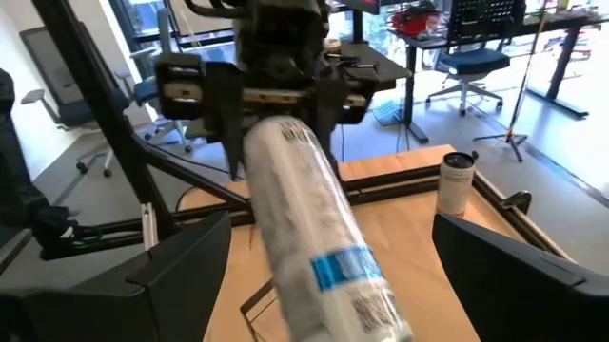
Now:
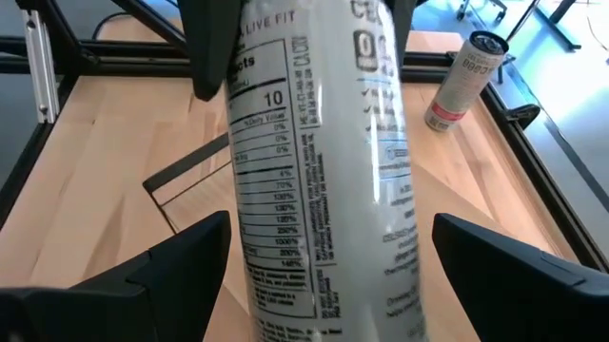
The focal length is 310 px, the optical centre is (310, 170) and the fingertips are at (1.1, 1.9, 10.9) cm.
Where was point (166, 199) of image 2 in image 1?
[253, 317]
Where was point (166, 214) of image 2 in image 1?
[253, 329]
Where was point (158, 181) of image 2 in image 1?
[249, 305]
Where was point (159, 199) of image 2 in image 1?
[249, 317]
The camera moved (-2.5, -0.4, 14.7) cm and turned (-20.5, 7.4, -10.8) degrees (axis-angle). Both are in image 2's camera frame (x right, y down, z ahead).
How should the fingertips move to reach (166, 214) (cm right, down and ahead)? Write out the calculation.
Same point in image 1: (253, 329)
Lens distortion: small
Corrected for the turn = (253, 329) rotated by (20.5, -7.4, 10.8) degrees = (201, 194)
Disparity in x = 201 − 166 = 35 px
Pixels from centre = 201 − 310 = -109 px
Depth = (focal length × move right − pixels from centre × move ahead) / disparity = (310 × (-2.5) − (-109) × 14.7) / 35 = (-775 − (-1602.3)) / 35 = 827.3 / 35 = 23.6 cm
Right of the camera = (x − centre x) × depth / focal length = (166 − 310) × 23.6 / 310 = -11.0 cm
Down from the camera = (y − centre y) × depth / focal length = (214 − 170) × 23.6 / 310 = 3.3 cm
Offset = (right, down, depth) − fingertips = (-11.0, 3.3, 23.6) − (1.1, 1.9, 10.9) = (-12.1, 1.4, 12.7) cm
Would closing now pinch that exact spot? no
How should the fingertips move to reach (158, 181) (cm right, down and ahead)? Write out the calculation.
Same point in image 1: (249, 305)
Lens distortion: small
Corrected for the turn = (249, 305) rotated by (20.5, -7.4, 10.8) degrees = (199, 173)
Disparity in x = 199 − 158 = 41 px
Pixels from centre = 199 − 310 = -111 px
Depth = (focal length × move right − pixels from centre × move ahead) / disparity = (310 × (-2.5) − (-111) × 14.7) / 41 = (-775 − (-1631.7)) / 41 = 856.7 / 41 = 20.9 cm
Right of the camera = (x − centre x) × depth / focal length = (158 − 310) × 20.9 / 310 = -10.2 cm
Down from the camera = (y − centre y) × depth / focal length = (181 − 170) × 20.9 / 310 = 0.7 cm
Offset = (right, down, depth) − fingertips = (-10.2, 0.7, 20.9) − (1.1, 1.9, 10.9) = (-11.3, -1.2, 10.0) cm
Would closing now pinch that exact spot? no
